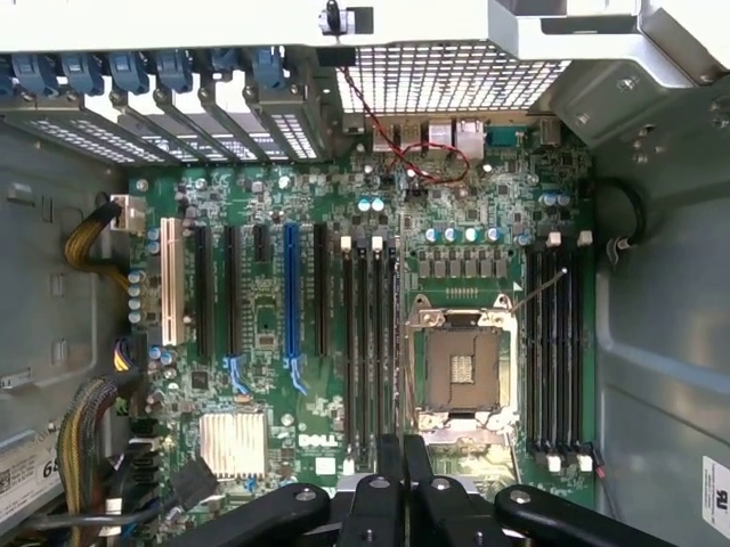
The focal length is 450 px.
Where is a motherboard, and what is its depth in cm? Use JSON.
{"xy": [323, 308], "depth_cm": 30.7}
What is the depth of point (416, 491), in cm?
10.2
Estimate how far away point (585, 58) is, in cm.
17.1
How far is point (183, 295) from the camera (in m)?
0.31
